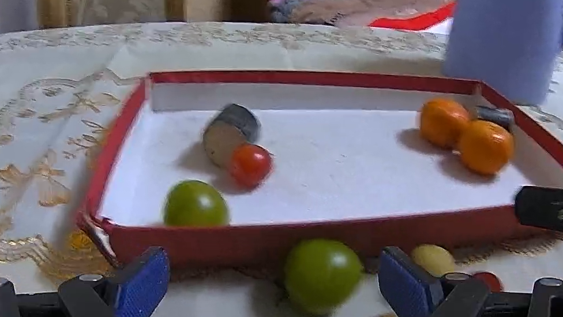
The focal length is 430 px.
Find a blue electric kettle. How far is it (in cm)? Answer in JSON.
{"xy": [507, 9], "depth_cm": 41.6}
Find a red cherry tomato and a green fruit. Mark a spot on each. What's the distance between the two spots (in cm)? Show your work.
Red cherry tomato: pixel (250, 165), depth ≈ 25.8 cm
Green fruit: pixel (195, 205), depth ≈ 20.1 cm
Offset in the image plane ≈ 2.9 cm
Depth offset = 25.8 - 20.1 = 5.7 cm
Distance = √(offset in the image plane² + depth offset²) = √(2.9² + 5.7²) = 6.4 cm
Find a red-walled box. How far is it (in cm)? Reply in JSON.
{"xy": [231, 245], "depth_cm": 19.0}
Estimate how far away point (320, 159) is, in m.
0.30
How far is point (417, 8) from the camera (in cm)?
142.3
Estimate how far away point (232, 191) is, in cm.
26.2
